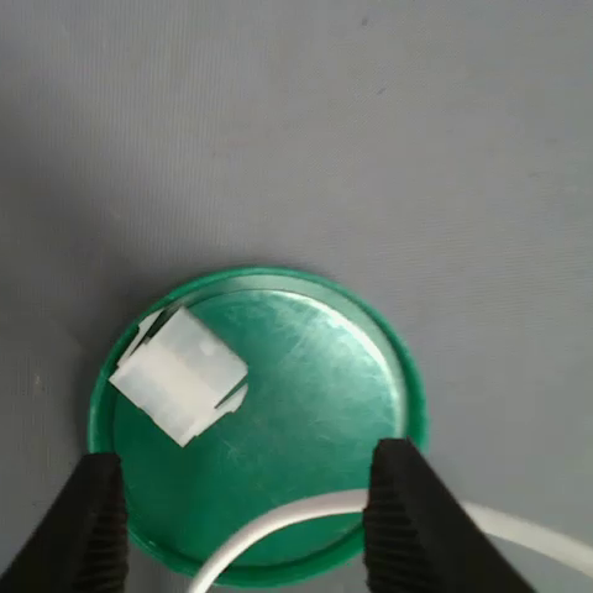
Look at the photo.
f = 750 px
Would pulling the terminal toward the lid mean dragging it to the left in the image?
No
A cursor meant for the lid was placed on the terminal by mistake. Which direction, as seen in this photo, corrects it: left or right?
Right
